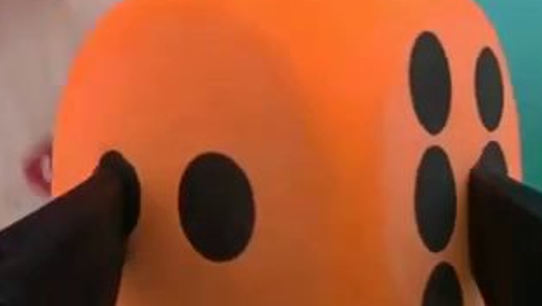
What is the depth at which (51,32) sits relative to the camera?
0.18m

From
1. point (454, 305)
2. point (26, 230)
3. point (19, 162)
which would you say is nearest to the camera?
point (26, 230)

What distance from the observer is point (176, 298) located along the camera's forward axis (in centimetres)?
9.9

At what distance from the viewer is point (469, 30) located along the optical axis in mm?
108

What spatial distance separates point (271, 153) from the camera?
3.40 inches

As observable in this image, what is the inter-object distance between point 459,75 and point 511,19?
104 millimetres

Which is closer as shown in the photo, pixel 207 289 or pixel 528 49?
pixel 207 289

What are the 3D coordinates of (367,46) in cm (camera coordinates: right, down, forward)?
(1.4, -1.6, 8.5)

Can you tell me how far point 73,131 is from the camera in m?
0.11

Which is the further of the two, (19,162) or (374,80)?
(19,162)

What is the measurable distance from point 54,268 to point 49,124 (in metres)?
0.12

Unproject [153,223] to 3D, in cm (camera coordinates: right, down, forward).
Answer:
(-2.1, 1.2, 10.0)

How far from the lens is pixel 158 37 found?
3.85 inches

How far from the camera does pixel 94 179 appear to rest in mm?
99

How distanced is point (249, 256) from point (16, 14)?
0.14m

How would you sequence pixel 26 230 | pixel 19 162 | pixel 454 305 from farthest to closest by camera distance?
pixel 19 162
pixel 454 305
pixel 26 230

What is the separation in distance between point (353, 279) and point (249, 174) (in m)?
0.02

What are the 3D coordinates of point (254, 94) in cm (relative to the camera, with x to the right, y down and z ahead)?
(-0.3, -0.9, 8.7)

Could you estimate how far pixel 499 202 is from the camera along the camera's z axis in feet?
0.31

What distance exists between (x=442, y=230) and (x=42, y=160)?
13.0 centimetres

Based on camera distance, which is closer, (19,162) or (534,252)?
(534,252)

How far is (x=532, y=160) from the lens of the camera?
0.19 meters
